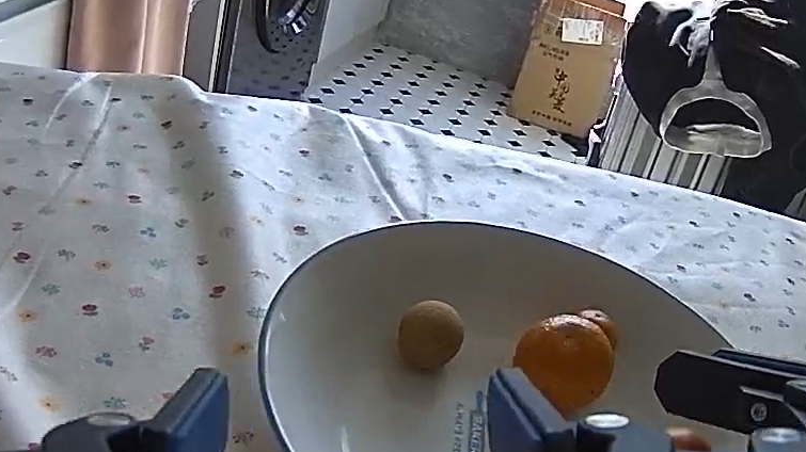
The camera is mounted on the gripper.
(1) Across the image, toward the large dimpled orange mandarin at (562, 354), which way does the dull green-brown fruit at (431, 331) need to go? Left or right?
Options: right | left
Solution: right
(2) Is the dull green-brown fruit at (431, 331) too wide to fit in the gripper, which opens to 4 cm?
Options: No | Yes
Solution: No
(3) In terms of the image's left and right, which way does the large dimpled orange mandarin go to reach the white plate at (390, 446)?
Options: left | right
Solution: left
(4) To place the white plate at (390, 446) at the dull green-brown fruit at (431, 331), would a person move it down or up in the picture?
Options: up | down
Solution: up
